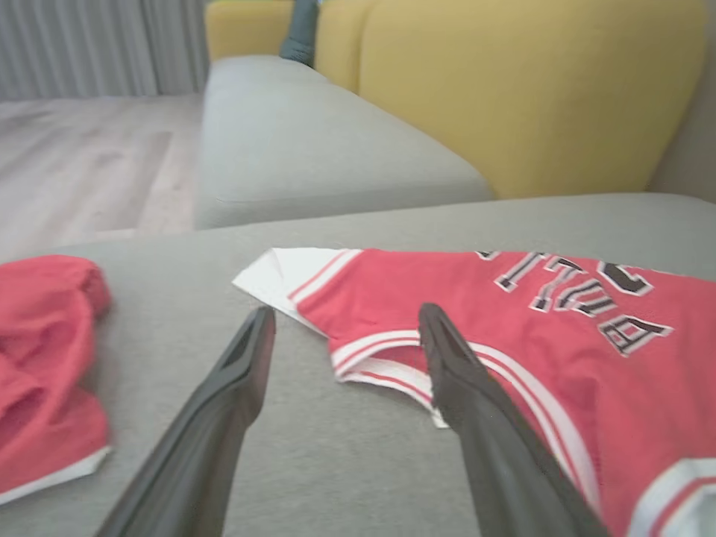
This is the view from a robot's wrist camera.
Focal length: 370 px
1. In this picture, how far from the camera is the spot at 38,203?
1286mm
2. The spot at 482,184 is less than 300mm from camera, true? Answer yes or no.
no
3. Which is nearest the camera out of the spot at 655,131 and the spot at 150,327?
the spot at 150,327
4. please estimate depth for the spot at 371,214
473mm
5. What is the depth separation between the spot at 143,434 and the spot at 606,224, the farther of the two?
259mm
